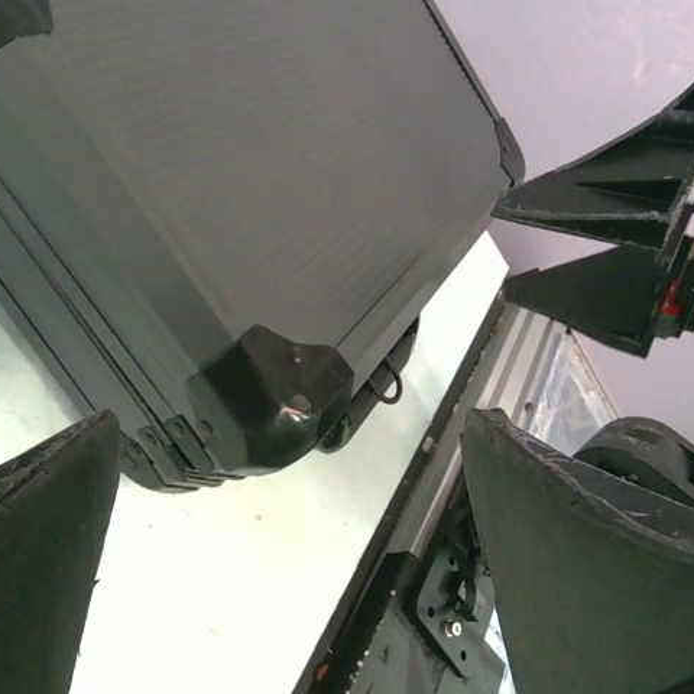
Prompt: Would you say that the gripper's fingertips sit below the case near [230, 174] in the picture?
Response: Yes.

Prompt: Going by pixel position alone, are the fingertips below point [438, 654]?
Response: No.

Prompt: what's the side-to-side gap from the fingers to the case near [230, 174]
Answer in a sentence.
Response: To line the gripper up with the case near [230, 174], it needs to move 23mm left.

